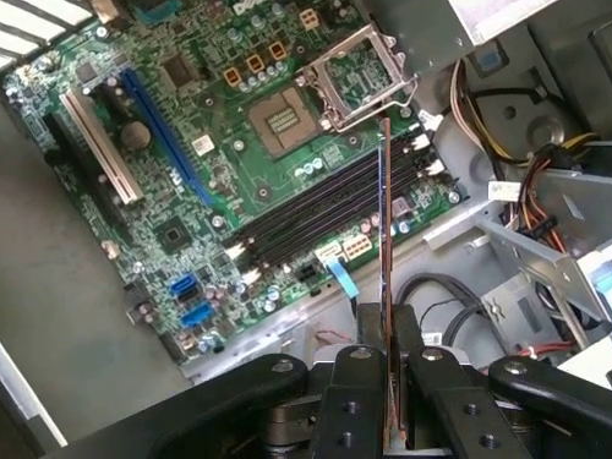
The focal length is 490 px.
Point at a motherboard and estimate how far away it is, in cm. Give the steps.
Pixel: (208, 129)
Edges: (89, 224), (397, 54)
Span in pixels = sqrt((397 - 89)^2 + (224 - 54)^2) = 352 px
Actual span: about 24.9 cm
Depth = focal length * actual span / span in pixels = 490 * 24.9 / 352 = 34.7 cm
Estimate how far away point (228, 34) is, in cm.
33.5
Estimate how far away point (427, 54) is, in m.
0.28
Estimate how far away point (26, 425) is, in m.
0.20
